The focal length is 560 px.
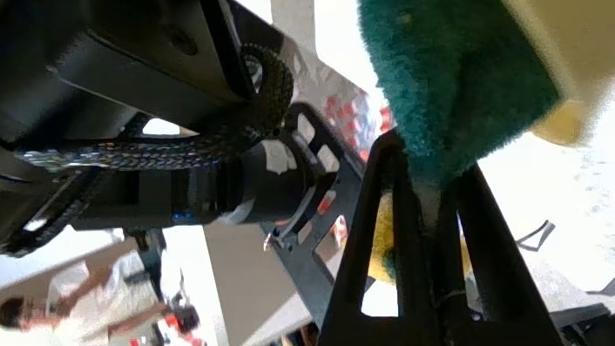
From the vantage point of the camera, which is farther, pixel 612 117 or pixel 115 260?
pixel 115 260

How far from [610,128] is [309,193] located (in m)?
0.350

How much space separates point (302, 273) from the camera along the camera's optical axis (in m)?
0.597

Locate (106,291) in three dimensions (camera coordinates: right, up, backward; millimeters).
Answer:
(-1051, -623, -3081)

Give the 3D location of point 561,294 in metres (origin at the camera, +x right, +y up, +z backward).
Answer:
(0.548, -0.261, -1.158)

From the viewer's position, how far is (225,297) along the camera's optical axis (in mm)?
1563

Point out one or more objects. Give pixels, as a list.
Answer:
- sponge (447,57)

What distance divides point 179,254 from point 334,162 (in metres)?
1.156

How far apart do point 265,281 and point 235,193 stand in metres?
1.158

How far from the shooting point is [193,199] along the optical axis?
1.573ft

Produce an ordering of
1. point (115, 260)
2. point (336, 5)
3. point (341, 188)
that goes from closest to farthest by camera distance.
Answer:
point (336, 5), point (341, 188), point (115, 260)

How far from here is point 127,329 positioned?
320.6 cm

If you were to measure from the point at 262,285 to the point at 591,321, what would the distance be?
107.2 centimetres

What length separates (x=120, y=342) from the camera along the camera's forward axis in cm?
339.7

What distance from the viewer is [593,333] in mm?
686

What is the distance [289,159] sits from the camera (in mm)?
557

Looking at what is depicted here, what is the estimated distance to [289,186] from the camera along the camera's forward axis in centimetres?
55.1
